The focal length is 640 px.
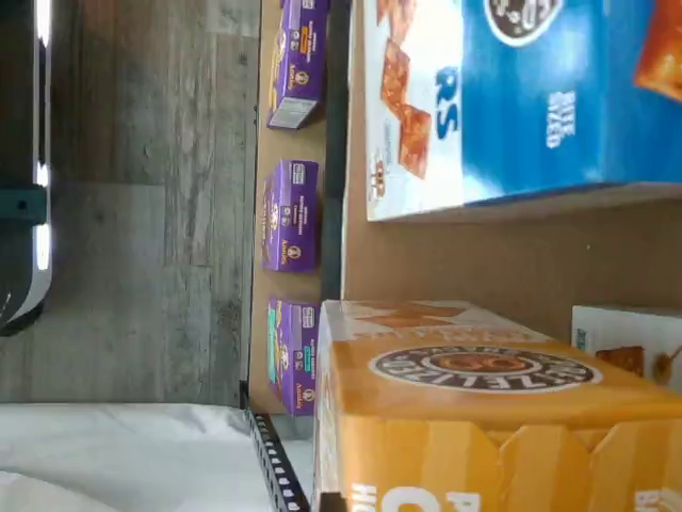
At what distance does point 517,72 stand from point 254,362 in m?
0.863

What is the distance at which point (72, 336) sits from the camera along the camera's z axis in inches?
39.16

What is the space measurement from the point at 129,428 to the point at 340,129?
28.94 inches

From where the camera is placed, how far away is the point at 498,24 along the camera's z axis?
0.635 ft

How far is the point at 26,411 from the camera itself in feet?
3.147

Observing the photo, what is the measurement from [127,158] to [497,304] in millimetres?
799

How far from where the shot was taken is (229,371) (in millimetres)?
1051

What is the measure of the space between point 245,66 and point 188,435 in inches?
23.15

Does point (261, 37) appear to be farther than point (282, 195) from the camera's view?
Yes

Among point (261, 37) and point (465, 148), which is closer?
point (465, 148)

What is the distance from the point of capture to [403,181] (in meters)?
0.282

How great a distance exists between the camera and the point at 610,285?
1.249 ft

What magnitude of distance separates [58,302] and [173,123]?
1.080ft

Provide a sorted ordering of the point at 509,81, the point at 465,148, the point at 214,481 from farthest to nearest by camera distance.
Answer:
1. the point at 214,481
2. the point at 465,148
3. the point at 509,81

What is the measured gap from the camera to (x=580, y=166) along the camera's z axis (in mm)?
152

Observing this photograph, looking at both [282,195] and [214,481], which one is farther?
[214,481]

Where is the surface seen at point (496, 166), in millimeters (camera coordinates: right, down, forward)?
(44, -30, 195)

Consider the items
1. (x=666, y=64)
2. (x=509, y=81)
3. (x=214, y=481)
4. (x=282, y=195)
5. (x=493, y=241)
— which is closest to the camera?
(x=666, y=64)

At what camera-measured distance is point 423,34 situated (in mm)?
251

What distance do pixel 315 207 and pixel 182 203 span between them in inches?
12.61

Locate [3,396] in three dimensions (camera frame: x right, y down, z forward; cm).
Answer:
(-52.1, 19.3, 97.3)

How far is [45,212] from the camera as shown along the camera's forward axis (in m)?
0.659

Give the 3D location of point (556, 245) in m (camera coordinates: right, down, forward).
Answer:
(0.120, -0.013, 0.373)
